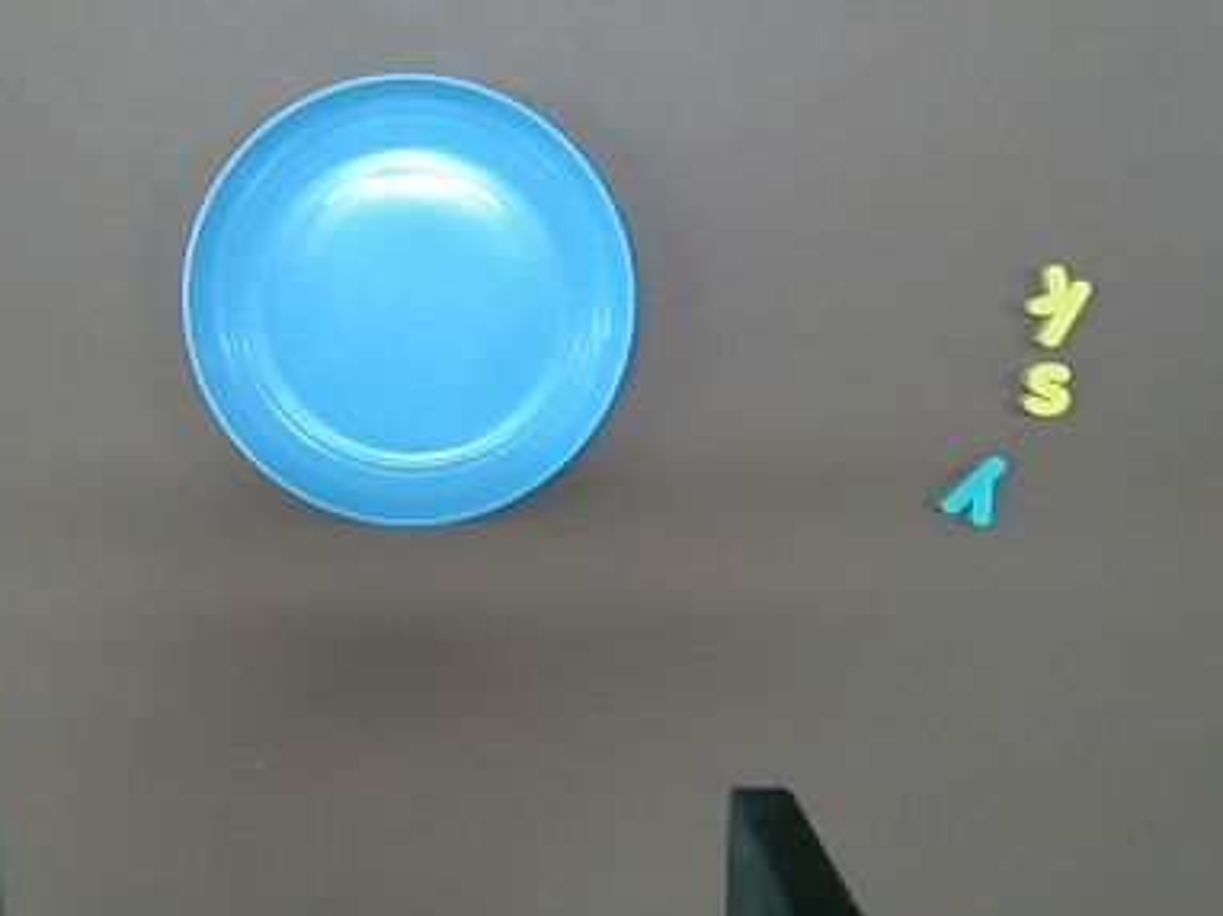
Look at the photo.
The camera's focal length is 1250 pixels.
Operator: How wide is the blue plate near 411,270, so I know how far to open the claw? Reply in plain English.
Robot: The blue plate near 411,270 measures 20 cm across.
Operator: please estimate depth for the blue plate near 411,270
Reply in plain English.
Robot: The z-distance from the camera to the blue plate near 411,270 is 56 cm.
